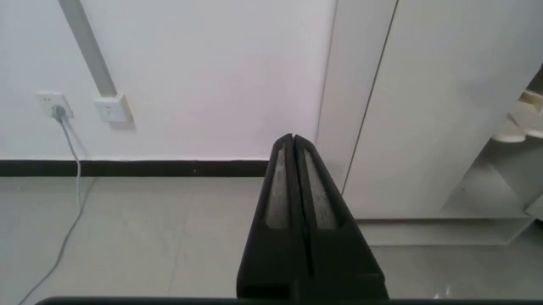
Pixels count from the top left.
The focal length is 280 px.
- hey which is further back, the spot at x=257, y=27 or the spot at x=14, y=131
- the spot at x=14, y=131
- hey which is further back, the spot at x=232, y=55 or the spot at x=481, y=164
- the spot at x=481, y=164
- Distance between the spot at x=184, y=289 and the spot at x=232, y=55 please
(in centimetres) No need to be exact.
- approximately 50 centimeters
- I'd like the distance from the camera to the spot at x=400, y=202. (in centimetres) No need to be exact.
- approximately 55 centimeters
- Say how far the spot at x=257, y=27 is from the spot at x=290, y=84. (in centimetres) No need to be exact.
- approximately 14 centimeters
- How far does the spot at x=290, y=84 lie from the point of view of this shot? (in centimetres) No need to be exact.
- approximately 61 centimeters
